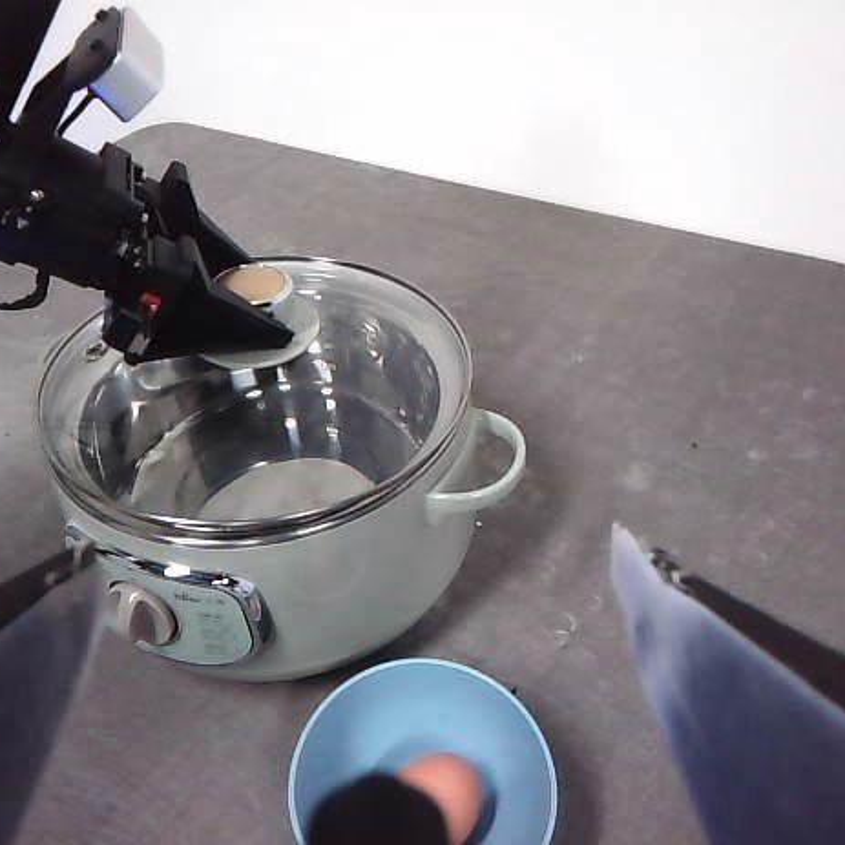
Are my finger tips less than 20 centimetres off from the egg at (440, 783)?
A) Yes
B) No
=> B) No
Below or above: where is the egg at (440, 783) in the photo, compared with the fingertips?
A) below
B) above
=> A) below
